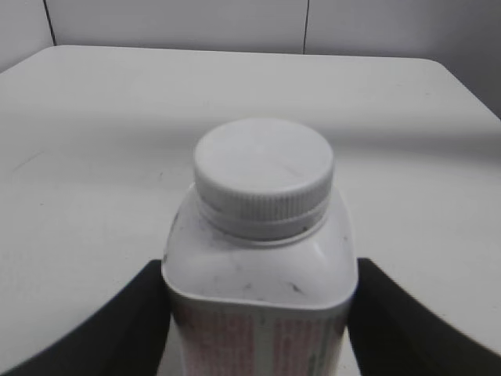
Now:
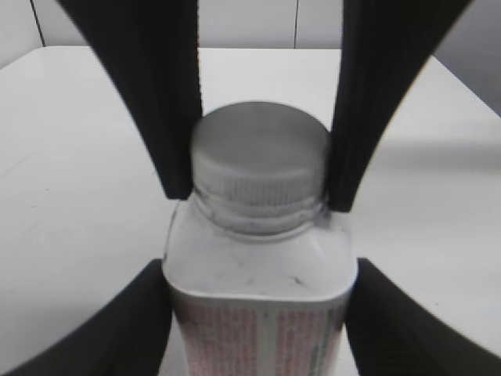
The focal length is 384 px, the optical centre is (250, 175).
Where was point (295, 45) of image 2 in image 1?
[304, 50]
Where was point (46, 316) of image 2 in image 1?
[49, 314]
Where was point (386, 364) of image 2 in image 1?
on the gripper
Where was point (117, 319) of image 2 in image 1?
on the gripper
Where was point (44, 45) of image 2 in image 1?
[55, 44]
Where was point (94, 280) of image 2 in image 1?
[97, 278]
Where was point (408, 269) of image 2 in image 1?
[413, 277]
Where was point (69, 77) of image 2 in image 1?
[78, 77]
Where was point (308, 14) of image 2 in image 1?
[317, 19]
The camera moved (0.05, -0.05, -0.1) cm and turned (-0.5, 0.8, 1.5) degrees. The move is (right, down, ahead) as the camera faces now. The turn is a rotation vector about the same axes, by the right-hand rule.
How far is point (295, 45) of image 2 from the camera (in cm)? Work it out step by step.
Match in image 1: (304, 50)
Lens distortion: small
Corrected for the turn = (304, 50) rotated by (0.5, -0.8, -1.5) degrees = (295, 45)
Disparity in x = 295 - 295 = 0 px, too small to triangulate
Depth ~ 59.9 cm
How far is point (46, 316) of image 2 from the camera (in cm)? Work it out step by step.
Match in image 1: (49, 314)
Lens distortion: small
Corrected for the turn = (49, 314) rotated by (0.5, -0.8, -1.5) degrees = (46, 317)
Disparity in y = 317 - 316 = 1 px, too small to triangulate
Depth ~ 20.4 cm
